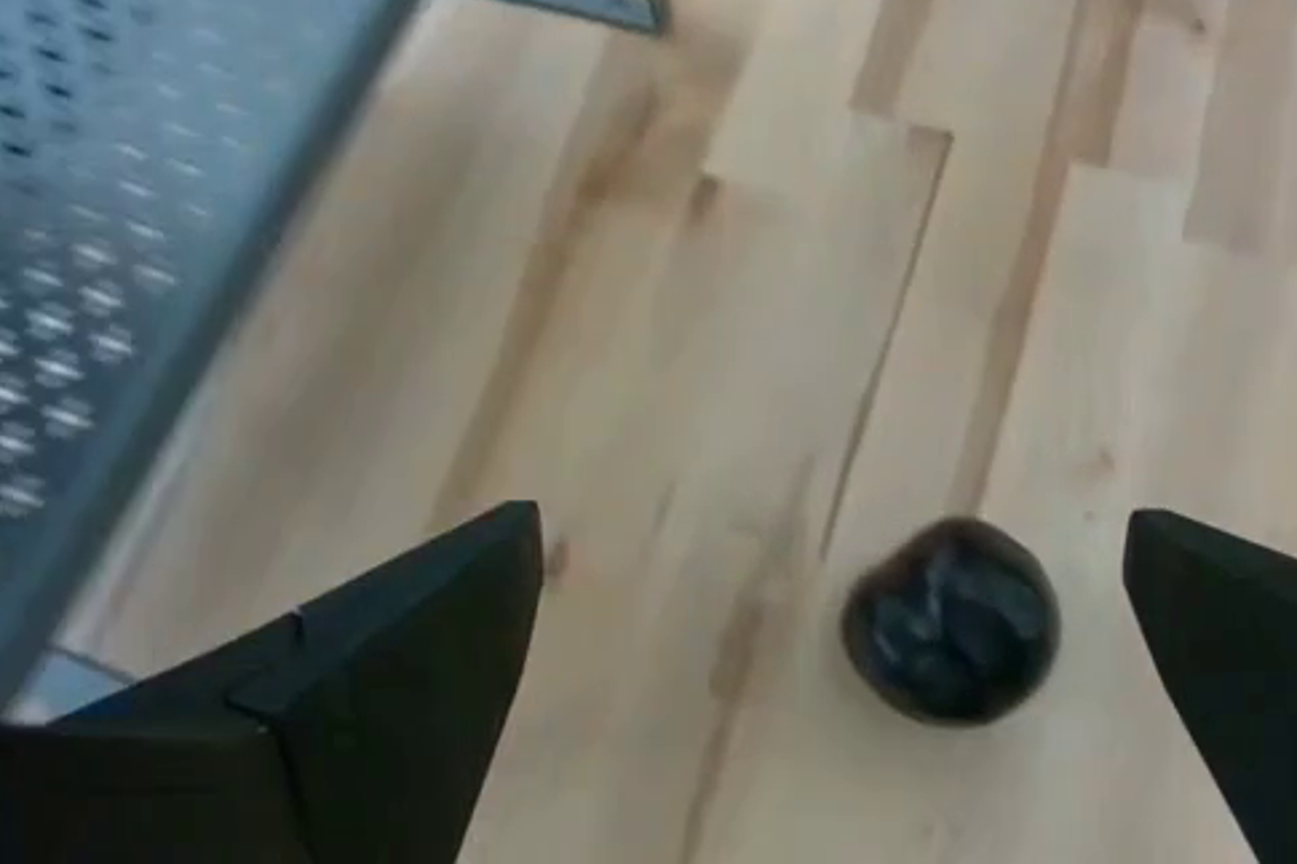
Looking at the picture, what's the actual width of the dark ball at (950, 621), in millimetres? In reality, the dark ball at (950, 621) is 56 millimetres wide.
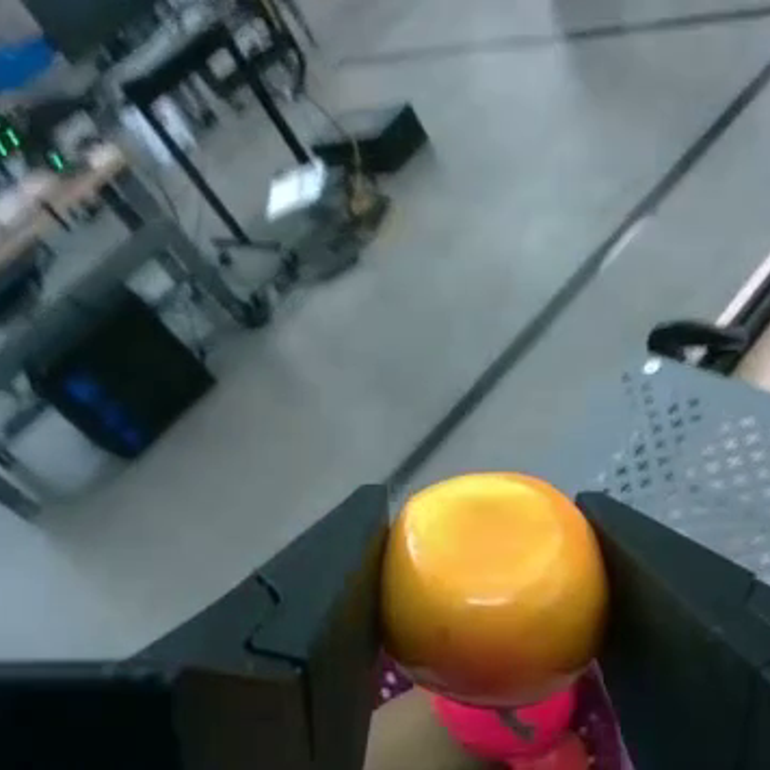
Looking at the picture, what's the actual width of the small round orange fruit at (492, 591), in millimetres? In reality, the small round orange fruit at (492, 591) is 27 millimetres wide.
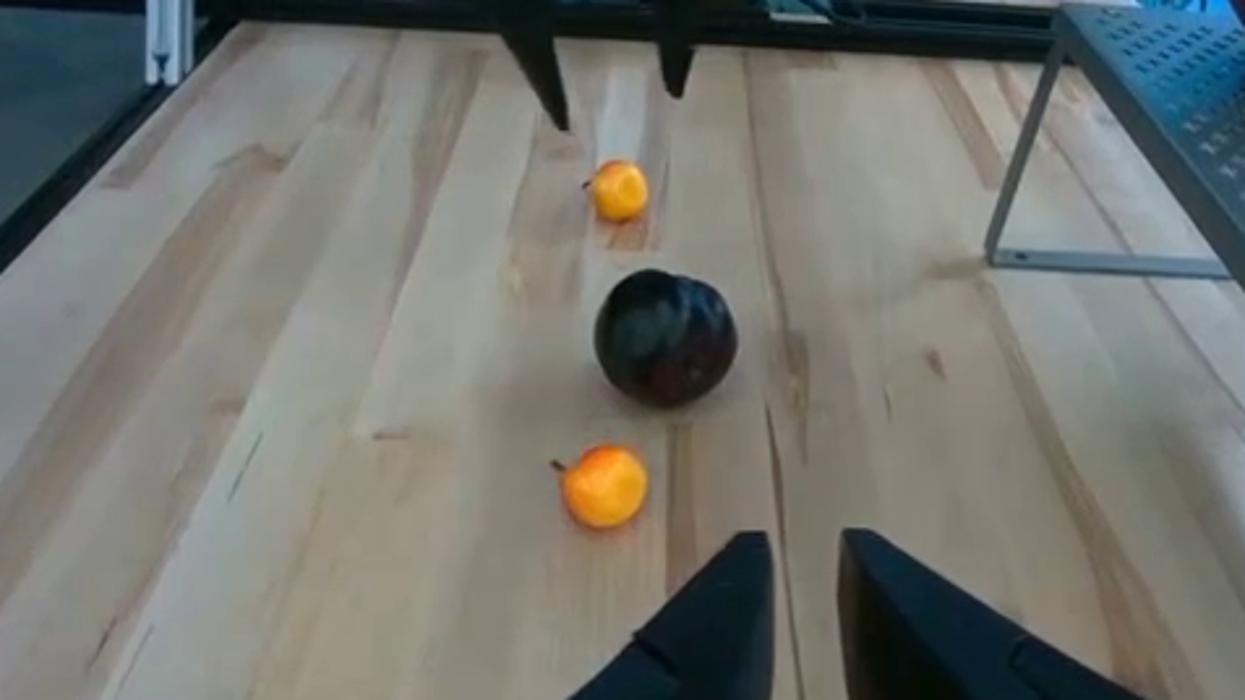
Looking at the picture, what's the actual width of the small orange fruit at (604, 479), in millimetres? In reality, the small orange fruit at (604, 479) is 31 millimetres wide.
